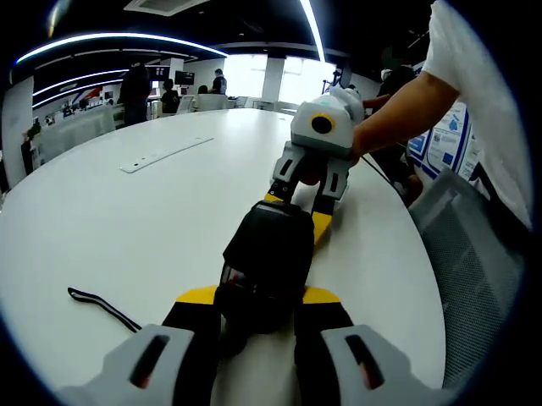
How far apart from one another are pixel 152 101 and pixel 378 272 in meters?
4.206

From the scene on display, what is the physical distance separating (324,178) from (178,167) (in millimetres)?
273

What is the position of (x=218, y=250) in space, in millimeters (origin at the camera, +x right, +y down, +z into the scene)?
(-46, 45, 175)

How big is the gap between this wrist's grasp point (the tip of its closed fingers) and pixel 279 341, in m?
0.046

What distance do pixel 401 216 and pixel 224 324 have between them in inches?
14.79

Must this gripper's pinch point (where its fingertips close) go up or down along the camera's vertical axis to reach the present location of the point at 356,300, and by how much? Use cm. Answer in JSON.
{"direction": "down", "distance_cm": 3.5}

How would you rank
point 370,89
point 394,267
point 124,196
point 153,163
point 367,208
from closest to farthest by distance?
point 394,267, point 124,196, point 367,208, point 153,163, point 370,89

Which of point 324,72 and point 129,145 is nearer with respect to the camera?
point 129,145

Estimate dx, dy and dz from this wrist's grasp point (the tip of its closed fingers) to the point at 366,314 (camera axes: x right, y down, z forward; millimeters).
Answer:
(96, 46, 14)

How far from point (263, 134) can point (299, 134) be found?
50.4cm

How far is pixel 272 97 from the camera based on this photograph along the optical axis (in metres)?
5.083

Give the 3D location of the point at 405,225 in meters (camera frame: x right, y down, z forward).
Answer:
(0.278, 0.036, 0.270)

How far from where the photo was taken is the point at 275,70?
460.7 centimetres

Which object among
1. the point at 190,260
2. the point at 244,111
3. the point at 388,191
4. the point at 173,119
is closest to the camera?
the point at 190,260

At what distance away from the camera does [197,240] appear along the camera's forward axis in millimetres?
181

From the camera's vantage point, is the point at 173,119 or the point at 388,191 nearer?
the point at 388,191

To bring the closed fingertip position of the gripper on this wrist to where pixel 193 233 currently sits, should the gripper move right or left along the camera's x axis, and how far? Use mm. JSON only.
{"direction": "left", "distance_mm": 83}

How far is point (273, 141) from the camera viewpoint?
1.901 feet

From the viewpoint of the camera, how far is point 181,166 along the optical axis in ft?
1.070

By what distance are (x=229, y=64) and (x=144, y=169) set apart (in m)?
6.889

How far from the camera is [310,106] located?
0.167 metres

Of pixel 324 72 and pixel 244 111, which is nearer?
pixel 244 111

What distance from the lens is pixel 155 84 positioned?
8.161ft

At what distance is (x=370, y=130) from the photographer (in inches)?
9.59

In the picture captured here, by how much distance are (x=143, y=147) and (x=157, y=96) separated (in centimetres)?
361.7

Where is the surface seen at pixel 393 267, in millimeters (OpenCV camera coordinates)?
(170, 80, 181)

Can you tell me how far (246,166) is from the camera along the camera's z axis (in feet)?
1.182
